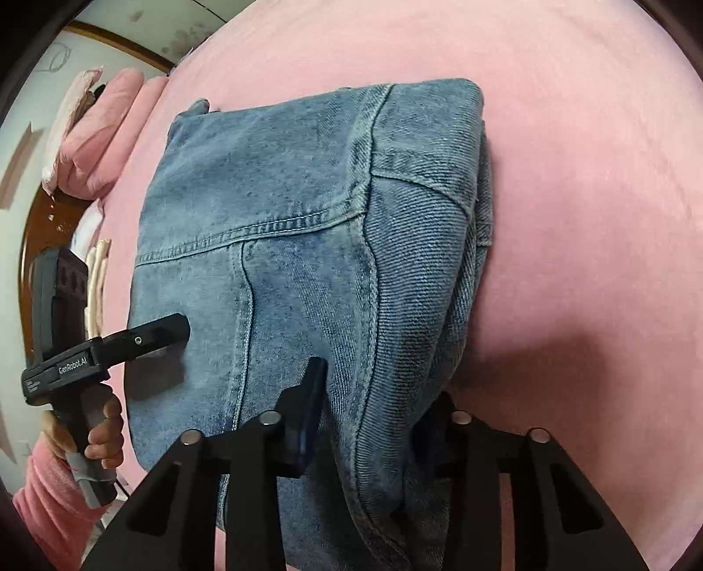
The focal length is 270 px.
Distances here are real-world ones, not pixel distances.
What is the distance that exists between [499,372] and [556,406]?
0.110 feet

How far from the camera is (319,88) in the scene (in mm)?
156

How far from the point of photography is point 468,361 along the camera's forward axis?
10.5 centimetres

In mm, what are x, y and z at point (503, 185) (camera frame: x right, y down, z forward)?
(68, -49, 102)

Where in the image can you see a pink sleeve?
(48,492)

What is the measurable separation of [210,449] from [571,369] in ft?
0.452

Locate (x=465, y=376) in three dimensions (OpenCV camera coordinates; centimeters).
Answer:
(4.7, 3.6, 10.5)

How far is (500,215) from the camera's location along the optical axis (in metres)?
0.103

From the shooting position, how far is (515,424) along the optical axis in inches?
3.61

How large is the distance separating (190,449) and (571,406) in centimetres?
14.5

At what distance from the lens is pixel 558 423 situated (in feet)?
0.272

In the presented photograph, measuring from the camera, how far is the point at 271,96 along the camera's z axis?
178mm

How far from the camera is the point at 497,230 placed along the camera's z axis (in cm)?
10.3

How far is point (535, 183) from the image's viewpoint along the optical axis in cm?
9.5
